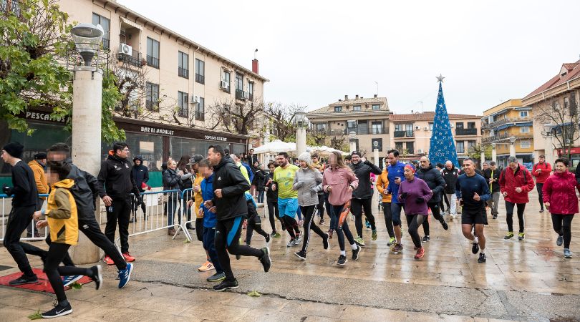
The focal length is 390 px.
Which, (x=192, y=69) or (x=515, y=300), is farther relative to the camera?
(x=192, y=69)

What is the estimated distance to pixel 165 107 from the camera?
86.0 ft

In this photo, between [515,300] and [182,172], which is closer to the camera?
[515,300]

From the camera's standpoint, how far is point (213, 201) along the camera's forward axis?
5.16 metres

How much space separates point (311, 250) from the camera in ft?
24.2

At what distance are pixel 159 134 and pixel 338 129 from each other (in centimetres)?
4322

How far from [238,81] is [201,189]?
3289cm

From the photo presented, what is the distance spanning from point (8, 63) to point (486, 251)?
12606 millimetres

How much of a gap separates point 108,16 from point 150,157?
12010 mm

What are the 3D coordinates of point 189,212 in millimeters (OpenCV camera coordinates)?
(-2484, 1282, 9633)

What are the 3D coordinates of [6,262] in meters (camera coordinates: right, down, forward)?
(-4.59, 1.65, 6.30)

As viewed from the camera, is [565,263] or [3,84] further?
[3,84]

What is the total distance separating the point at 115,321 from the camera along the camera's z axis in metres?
3.89

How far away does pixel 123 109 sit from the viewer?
18594 millimetres

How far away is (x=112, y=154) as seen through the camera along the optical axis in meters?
6.29

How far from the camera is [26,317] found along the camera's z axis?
13.2ft

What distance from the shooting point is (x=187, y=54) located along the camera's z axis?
100.0 ft

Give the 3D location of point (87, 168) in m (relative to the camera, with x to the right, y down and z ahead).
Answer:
(-3.13, 0.12, 6.04)

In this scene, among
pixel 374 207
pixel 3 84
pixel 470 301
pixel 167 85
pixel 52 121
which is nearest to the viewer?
pixel 470 301

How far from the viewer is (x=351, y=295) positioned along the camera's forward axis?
15.4 feet

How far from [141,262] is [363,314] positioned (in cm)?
400

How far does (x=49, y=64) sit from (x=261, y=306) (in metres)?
8.98

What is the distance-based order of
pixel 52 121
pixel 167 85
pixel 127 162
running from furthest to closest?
pixel 167 85
pixel 52 121
pixel 127 162
